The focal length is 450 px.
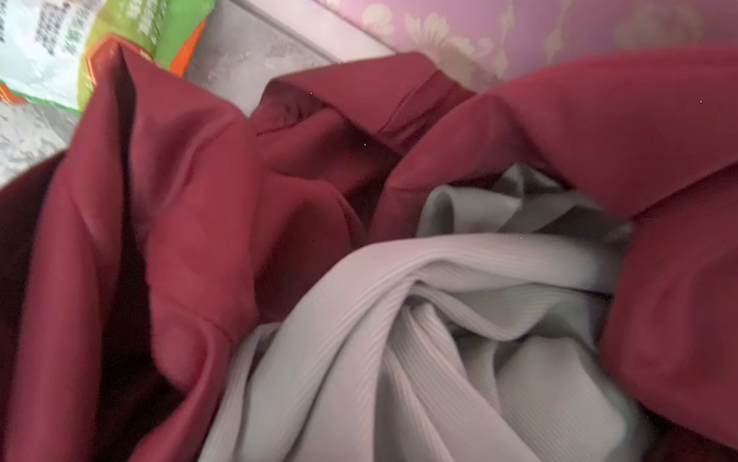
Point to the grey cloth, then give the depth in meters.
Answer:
(471, 299), 0.113 meters

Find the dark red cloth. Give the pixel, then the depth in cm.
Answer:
[160, 216], 9.5 cm

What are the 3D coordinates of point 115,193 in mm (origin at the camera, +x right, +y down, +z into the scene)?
(-59, -8, 97)

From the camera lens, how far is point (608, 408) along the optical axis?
0.395 ft

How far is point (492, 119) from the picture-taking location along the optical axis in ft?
0.360

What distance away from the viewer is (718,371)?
0.357 ft

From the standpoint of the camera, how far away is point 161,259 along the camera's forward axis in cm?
8.7

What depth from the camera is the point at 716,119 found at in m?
0.089

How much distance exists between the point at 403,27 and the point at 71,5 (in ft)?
0.463

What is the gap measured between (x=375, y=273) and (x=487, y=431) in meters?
0.038

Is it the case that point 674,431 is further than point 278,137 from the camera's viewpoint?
No

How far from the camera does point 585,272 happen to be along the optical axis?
0.404ft

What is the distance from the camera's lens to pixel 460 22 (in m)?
0.202

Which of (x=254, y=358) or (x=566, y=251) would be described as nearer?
(x=254, y=358)

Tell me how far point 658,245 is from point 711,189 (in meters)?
0.014

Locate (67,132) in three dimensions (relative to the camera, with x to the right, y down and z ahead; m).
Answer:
(-0.126, -0.038, 0.174)

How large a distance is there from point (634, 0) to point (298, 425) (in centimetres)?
16.5

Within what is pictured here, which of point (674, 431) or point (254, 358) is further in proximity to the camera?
point (674, 431)

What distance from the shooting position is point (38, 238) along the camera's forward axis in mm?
92
